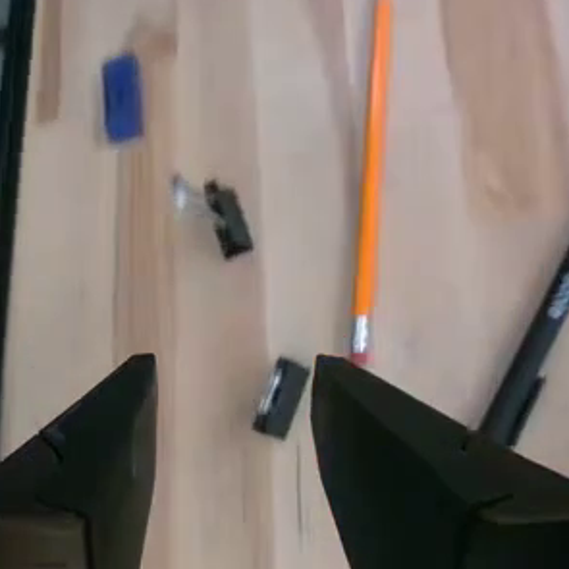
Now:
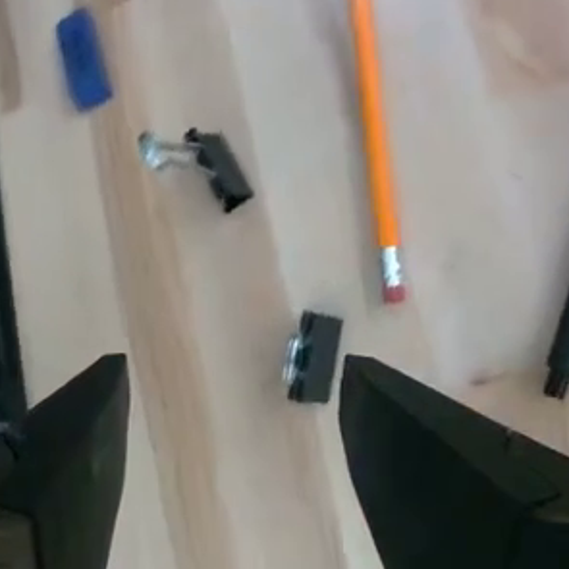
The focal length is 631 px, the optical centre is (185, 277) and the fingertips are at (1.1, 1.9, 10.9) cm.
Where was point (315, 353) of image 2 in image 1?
[283, 394]
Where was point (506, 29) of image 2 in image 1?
[487, 161]
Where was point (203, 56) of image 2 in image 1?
[232, 121]
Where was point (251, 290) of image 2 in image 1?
[235, 330]
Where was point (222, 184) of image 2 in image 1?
[230, 233]
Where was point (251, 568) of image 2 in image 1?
out of view
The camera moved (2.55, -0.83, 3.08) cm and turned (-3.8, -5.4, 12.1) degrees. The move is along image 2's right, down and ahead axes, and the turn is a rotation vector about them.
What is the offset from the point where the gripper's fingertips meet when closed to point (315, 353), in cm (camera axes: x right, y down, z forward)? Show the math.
Same point in image 1: (283, 394)
Lens distortion: small
With the camera's turn undone = (283, 394) rotated by (3.8, 5.4, -12.1) degrees = (362, 324)
Shift in x = 362 - 315 = 47 px
Pixels from centre = 362 - 185 = 177 px
Depth = (focal length * move right - pixels from centre * move ahead) / shift = (631 * 2.55 - 177 * 3.08) / 47 = (1609.05 - 545.16) / 47 = 1063.89 / 47 = 22.6 cm
Right of the camera = (x - centre x) * depth / focal length = (315 - 185) * 22.6 / 631 = 4.7 cm
Down from the camera = (y - centre y) * depth / focal length = (353 - 277) * 22.6 / 631 = 2.7 cm
From the fingertips = (right, down, depth) - fingertips = (4.7, 2.7, 22.6) - (1.1, 1.9, 10.9) = (3.6, 0.8, 11.7) cm
Between the fingers? no
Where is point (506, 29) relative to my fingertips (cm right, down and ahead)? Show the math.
Same point in image 1: (487, 161)
Lens distortion: small
With the camera's turn undone = (487, 161) rotated by (3.8, 5.4, -12.1) degrees = (531, 38)
Shift in x = 531 - 506 = 25 px
Pixels from centre = 531 - 185 = 346 px
Depth = (focal length * move right - pixels from centre * move ahead) / shift = (631 * 2.55 - 346 * 3.08) / 25 = (1609.05 - 1065.68) / 25 = 543.37 / 25 = 21.7 cm
Right of the camera ~ 11.2 cm
Down from the camera ~ -8.6 cm
From the fingertips = (right, down, depth) - fingertips = (11.2, -8.6, 21.7) - (1.1, 1.9, 10.9) = (10.1, -10.5, 10.8) cm
Between the fingers? no
